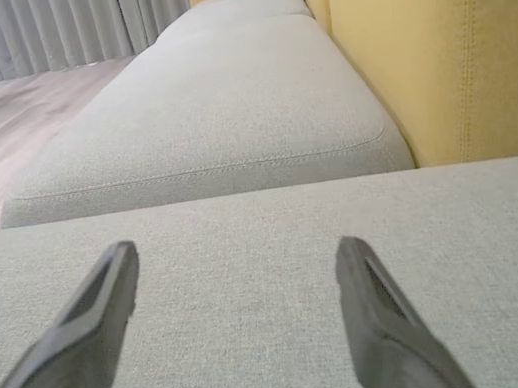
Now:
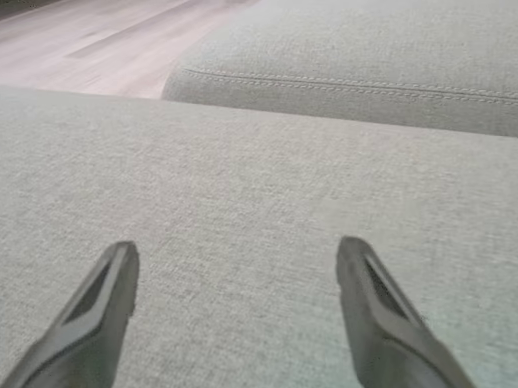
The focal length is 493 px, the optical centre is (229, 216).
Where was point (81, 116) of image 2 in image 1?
out of view
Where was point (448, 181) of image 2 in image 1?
[162, 237]
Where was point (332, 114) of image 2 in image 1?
[129, 204]
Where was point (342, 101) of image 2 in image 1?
[133, 194]
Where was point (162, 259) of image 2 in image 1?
[9, 322]
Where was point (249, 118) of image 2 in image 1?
[58, 229]
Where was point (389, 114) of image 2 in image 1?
[166, 195]
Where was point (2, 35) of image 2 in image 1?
out of view
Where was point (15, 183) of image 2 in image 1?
out of view
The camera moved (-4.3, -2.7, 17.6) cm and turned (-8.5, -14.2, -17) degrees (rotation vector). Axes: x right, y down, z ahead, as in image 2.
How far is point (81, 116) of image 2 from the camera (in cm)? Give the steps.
Match in image 1: out of view, so can't triangulate
Estimated depth ≈ 31.4 cm
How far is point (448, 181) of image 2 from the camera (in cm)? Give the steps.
Match in image 1: (162, 237)
Lens distortion: small
Corrected for the turn = (162, 237) rotated by (8.5, 14.2, 17) degrees = (291, 162)
Disparity in x = 291 - 448 = -157 px
Pixels from centre = 291 - 229 = 62 px
Depth = (focal length × move right - pixels from centre × move ahead) / disparity = (493 × (-4.3) - 62 × 17.6) / (-157) = (-2119.9 - 1091.2) / (-157) = -3211.1 / (-157) = 20.5 cm
